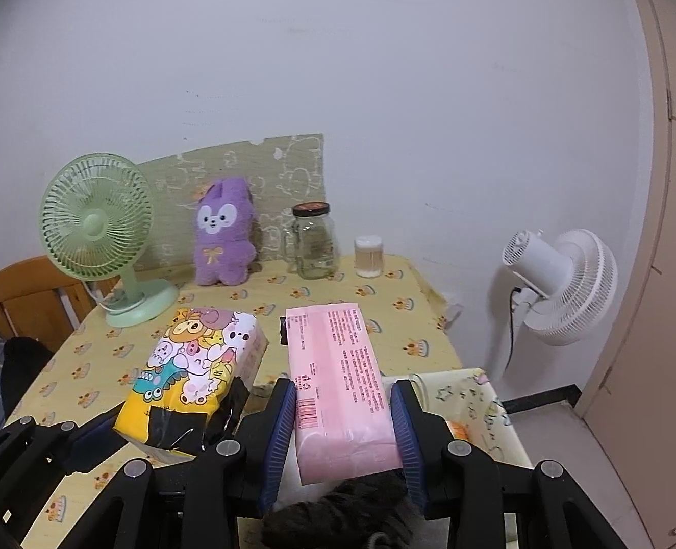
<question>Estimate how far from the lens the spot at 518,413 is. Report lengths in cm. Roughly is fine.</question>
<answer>about 108cm</answer>
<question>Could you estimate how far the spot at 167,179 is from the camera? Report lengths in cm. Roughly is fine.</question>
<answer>about 63cm</answer>
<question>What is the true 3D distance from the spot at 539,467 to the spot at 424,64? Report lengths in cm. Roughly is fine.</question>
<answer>about 73cm</answer>
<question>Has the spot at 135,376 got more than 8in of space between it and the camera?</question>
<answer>yes</answer>
